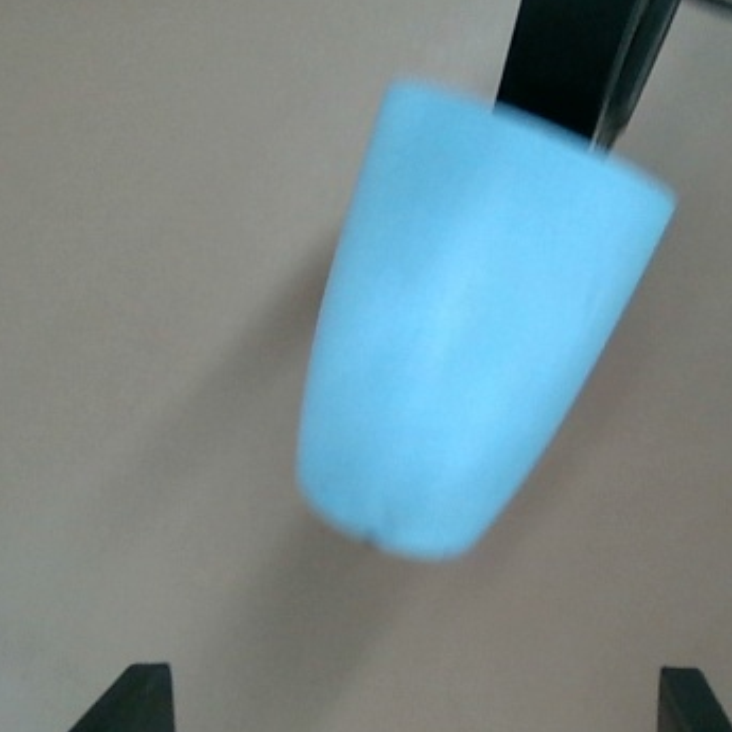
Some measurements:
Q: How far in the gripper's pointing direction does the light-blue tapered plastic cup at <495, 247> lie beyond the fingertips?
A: 24 mm
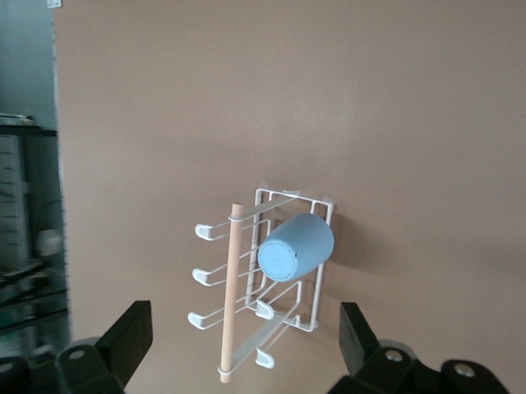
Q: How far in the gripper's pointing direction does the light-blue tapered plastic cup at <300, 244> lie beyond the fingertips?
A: 212 mm
